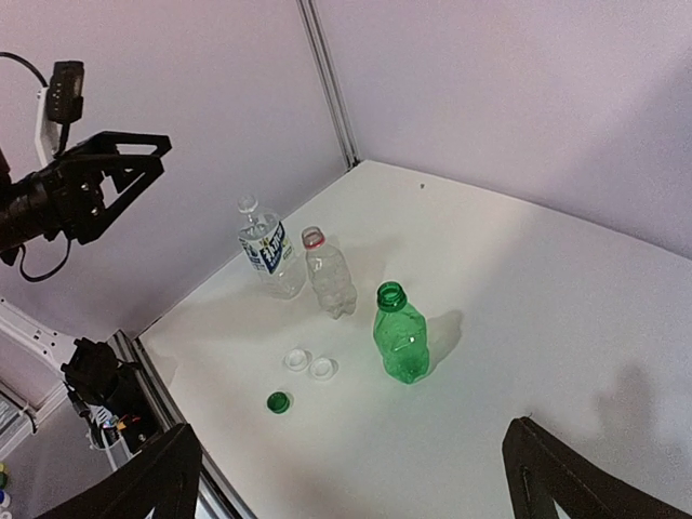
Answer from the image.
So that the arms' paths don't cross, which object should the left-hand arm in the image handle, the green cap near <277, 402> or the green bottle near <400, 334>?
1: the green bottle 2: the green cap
2
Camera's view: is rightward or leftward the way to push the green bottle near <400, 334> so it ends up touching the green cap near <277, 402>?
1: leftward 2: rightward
1
